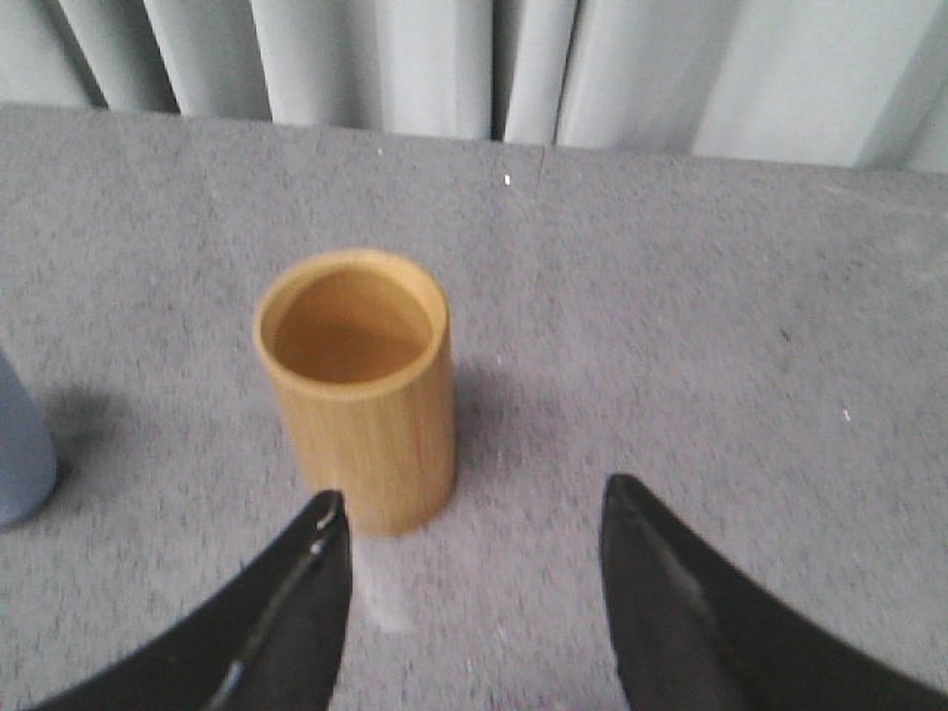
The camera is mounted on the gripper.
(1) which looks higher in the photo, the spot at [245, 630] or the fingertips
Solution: the fingertips
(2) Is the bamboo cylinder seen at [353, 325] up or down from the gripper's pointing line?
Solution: down
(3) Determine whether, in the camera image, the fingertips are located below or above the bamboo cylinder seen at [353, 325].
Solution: below
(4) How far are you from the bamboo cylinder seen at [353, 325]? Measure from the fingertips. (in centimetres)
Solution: 23.7 centimetres
